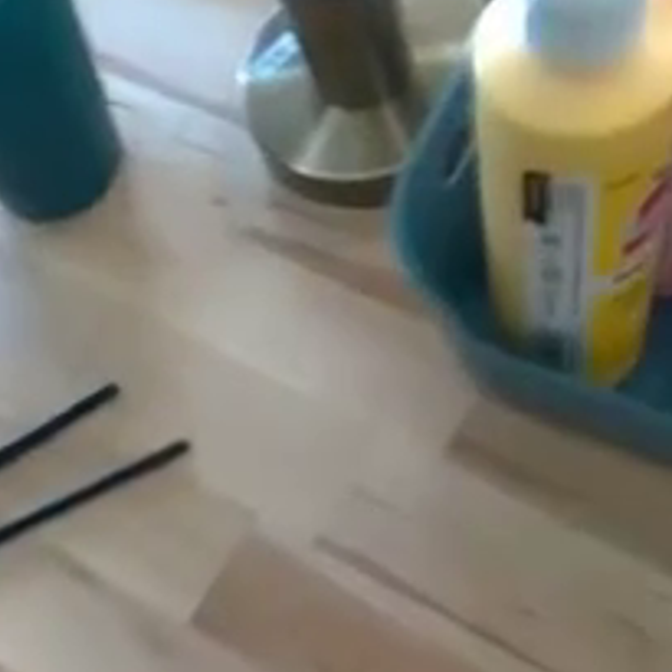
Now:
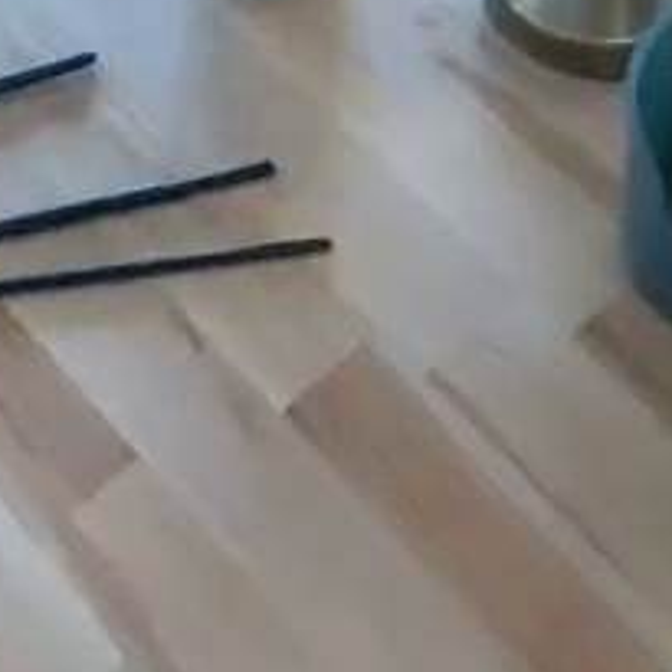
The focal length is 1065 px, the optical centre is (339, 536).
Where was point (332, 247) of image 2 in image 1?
[190, 446]
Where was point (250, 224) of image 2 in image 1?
[109, 449]
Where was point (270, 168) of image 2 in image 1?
[113, 389]
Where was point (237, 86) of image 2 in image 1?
[62, 320]
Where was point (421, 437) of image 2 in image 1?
[326, 604]
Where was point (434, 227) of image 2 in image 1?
[281, 396]
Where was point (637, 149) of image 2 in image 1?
[426, 290]
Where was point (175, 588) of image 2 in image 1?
out of view
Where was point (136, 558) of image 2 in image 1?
out of view
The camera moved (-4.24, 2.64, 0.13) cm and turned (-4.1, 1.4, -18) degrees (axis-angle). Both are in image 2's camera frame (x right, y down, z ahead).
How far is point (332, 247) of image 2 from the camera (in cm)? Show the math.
Same point in image 1: (190, 446)
Lens distortion: small
Without the rotation = (190, 446) rotated by (4.1, -1.4, 18) degrees = (210, 323)
Shift in x = 210 - 332 = -122 px
Pixels from centre = 210 - 339 = -129 px
Depth = (focal length * move right - pixels from centre * move ahead) / shift = (1065 * (-4.24) - (-129) * 0.13) / (-122) = (-4515.6 - (-16.77)) / (-122) = -4498.83 / (-122) = 36.9 cm
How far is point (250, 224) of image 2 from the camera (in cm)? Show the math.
Same point in image 1: (109, 449)
Lens distortion: small
Without the rotation = (109, 449) rotated by (4.1, -1.4, 18) degrees = (130, 300)
Shift in x = 130 - 250 = -120 px
Pixels from centre = 130 - 339 = -209 px
Depth = (focal length * move right - pixels from centre * move ahead) / shift = (1065 * (-4.24) - (-209) * 0.13) / (-120) = (-4515.6 - (-27.17)) / (-120) = -4488.43 / (-120) = 37.4 cm
